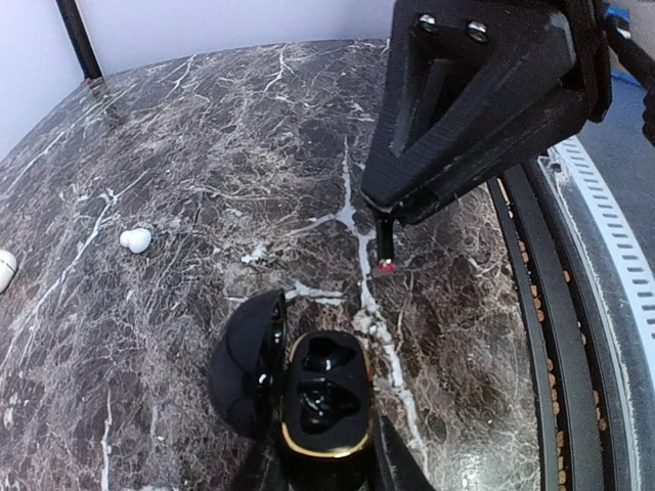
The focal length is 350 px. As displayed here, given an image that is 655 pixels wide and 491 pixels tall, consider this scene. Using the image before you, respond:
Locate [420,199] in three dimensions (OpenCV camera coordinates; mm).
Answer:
(33, -15, 112)

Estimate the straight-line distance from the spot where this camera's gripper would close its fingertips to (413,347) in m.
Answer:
0.10

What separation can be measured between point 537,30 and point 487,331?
6.27 inches

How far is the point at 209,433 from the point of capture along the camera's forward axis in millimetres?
159

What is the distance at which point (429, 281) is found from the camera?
20.6 centimetres

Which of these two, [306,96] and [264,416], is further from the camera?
[306,96]

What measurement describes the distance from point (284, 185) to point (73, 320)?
0.19 m

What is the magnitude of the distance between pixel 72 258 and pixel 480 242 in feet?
1.05

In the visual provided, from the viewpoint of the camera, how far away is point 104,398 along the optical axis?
171 millimetres

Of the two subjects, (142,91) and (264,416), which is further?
(142,91)

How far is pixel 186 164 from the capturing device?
0.31m

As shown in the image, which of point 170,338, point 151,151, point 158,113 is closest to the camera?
point 170,338

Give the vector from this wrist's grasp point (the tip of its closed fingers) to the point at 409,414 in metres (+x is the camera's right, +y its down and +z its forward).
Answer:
(0.043, 0.029, 0.065)

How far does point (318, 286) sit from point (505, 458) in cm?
14.4

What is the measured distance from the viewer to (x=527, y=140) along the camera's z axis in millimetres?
96

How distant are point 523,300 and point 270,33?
62.4cm

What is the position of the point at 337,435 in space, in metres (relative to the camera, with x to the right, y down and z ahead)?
(0.004, 0.041, 0.069)

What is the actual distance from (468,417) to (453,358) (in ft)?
0.11

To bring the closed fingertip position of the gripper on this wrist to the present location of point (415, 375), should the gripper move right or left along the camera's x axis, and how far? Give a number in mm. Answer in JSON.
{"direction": "right", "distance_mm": 48}

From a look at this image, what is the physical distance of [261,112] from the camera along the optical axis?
1.182 ft

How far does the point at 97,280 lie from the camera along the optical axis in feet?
0.76

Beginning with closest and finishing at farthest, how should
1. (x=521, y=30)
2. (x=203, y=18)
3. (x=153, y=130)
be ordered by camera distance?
(x=521, y=30)
(x=153, y=130)
(x=203, y=18)

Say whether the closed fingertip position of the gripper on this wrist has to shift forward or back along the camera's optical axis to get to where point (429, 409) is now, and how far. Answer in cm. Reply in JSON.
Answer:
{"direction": "forward", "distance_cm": 6.5}

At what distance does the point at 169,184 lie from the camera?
11.57 inches

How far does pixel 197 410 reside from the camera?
0.17 meters

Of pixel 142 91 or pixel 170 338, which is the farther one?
pixel 142 91

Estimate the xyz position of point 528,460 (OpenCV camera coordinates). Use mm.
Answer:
(104, 107, 131)
